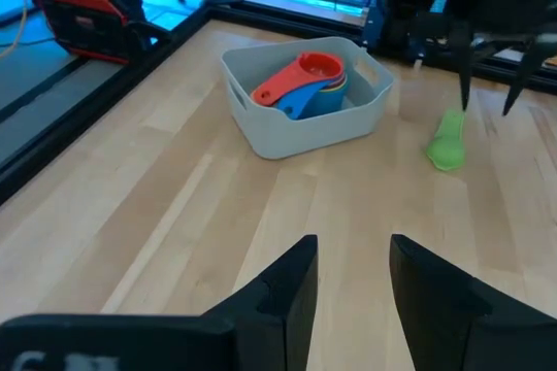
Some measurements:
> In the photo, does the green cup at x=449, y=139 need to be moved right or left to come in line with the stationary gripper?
Left
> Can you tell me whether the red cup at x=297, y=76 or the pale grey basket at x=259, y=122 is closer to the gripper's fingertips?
The pale grey basket
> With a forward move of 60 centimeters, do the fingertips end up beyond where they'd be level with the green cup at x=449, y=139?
Yep
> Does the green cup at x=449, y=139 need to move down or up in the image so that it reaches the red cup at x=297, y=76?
Up
